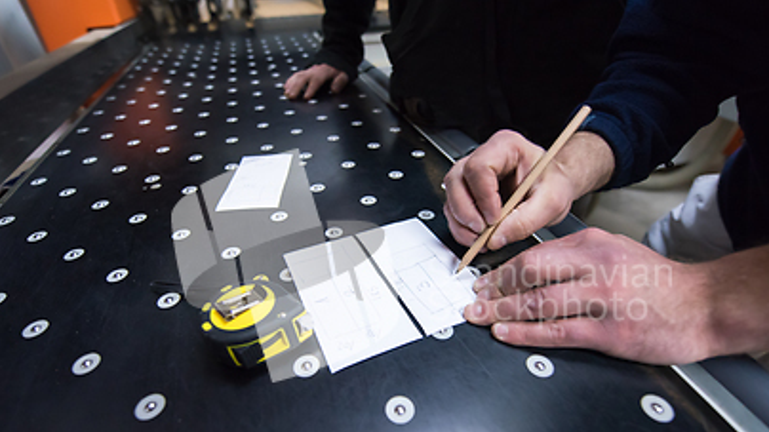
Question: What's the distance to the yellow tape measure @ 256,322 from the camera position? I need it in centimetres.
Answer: Estimated at 28.7 centimetres.

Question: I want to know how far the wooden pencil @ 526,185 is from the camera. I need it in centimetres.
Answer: Maybe 35.9 centimetres.

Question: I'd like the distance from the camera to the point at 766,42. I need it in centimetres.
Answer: Looks like 39.5 centimetres.

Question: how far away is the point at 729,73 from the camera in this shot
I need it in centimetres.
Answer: About 42.2 centimetres from the camera.

